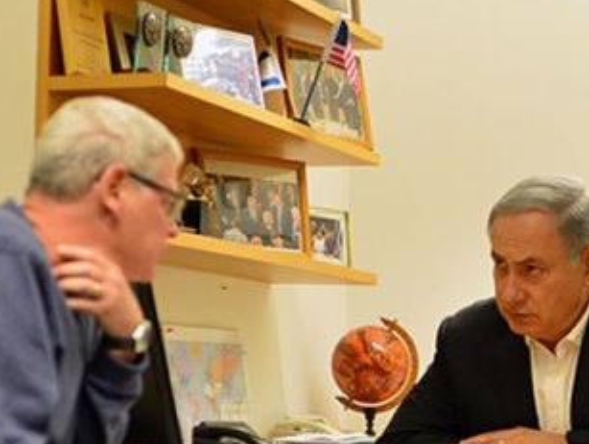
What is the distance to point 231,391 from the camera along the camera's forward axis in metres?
4.16

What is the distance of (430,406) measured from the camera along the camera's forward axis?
337cm

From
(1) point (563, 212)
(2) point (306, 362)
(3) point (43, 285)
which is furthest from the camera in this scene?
(2) point (306, 362)

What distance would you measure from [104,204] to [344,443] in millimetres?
1825

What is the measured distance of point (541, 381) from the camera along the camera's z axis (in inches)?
131

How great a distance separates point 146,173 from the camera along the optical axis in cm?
231

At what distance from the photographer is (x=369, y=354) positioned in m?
4.46

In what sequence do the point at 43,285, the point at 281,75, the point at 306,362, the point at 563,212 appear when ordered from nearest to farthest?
1. the point at 43,285
2. the point at 563,212
3. the point at 281,75
4. the point at 306,362

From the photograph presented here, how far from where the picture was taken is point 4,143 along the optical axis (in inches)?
128

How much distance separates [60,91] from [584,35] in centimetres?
248

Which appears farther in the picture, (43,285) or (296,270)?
(296,270)

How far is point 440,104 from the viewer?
17.4 ft

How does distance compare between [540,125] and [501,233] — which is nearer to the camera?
[501,233]

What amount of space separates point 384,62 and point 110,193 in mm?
3172

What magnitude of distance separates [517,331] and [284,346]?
152 centimetres

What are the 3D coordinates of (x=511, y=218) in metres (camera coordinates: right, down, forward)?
(0.47, -0.01, 3.31)

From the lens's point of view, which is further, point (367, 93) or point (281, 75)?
point (367, 93)

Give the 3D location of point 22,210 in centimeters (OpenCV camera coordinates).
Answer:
(-39, -2, 224)

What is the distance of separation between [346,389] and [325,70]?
0.93 metres

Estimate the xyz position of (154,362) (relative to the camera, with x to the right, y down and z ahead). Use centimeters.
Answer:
(-24, 24, 266)

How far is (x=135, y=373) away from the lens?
7.70 feet

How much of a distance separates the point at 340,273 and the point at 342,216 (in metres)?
0.49

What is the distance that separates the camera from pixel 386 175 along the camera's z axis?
536cm
